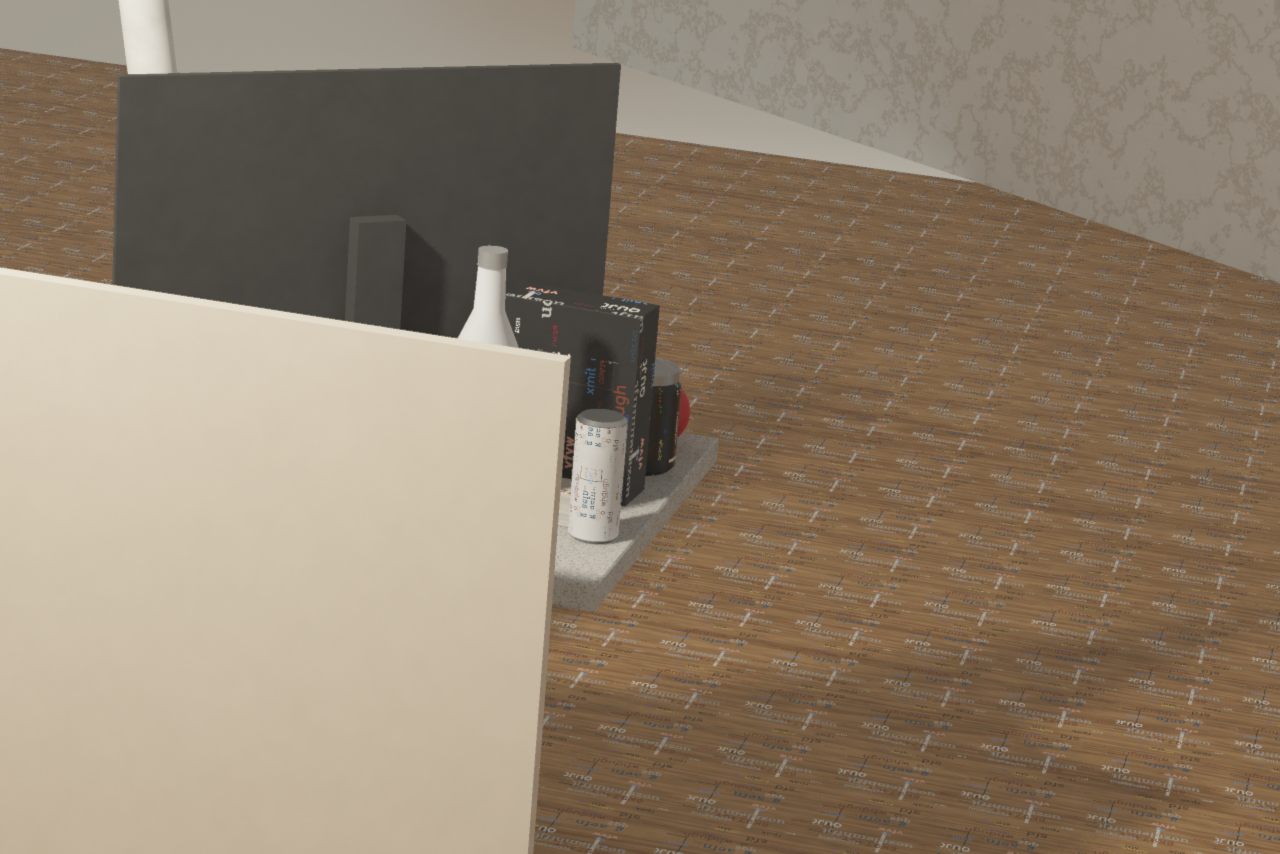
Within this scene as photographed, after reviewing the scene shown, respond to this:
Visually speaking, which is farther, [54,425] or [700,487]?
[700,487]

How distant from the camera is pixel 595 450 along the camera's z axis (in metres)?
3.10

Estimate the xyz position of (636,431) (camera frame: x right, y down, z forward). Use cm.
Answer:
(-0.4, 0.5, 324.1)

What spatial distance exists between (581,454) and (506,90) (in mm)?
434

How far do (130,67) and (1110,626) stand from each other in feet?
6.83

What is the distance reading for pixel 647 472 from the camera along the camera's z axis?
10.980 ft

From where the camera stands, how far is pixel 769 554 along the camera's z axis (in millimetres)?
4999

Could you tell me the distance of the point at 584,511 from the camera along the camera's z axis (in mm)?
3121

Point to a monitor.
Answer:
(364, 186)

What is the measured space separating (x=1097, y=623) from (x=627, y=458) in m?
1.77

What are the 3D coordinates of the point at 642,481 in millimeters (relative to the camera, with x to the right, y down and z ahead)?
(3, 60, 3295)

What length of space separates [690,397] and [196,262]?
2689 mm

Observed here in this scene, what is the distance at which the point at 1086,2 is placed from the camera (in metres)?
7.35

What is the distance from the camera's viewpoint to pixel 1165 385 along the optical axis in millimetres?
6121

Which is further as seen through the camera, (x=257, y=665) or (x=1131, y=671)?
(x=1131, y=671)

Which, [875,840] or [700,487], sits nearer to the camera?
[875,840]

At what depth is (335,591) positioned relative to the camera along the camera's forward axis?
2.85 m

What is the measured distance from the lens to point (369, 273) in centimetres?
322.9
